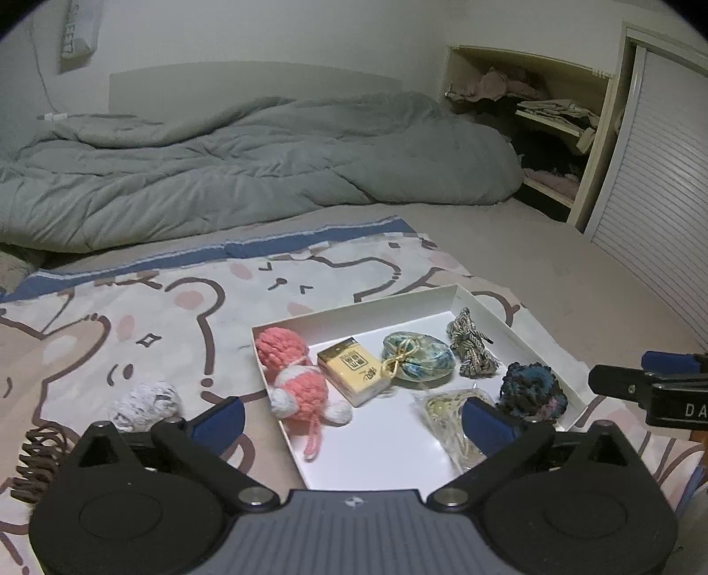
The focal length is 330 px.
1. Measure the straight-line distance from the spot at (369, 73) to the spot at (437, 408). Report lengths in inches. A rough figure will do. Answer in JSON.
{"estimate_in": 52}
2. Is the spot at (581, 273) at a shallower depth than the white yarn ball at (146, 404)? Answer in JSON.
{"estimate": false}
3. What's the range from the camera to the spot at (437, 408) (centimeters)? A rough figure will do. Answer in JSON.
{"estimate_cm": 33}
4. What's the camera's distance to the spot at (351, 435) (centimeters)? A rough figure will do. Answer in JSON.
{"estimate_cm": 32}
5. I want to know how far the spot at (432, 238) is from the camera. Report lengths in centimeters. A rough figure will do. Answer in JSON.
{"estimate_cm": 73}
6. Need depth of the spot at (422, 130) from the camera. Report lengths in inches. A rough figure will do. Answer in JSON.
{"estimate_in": 40}
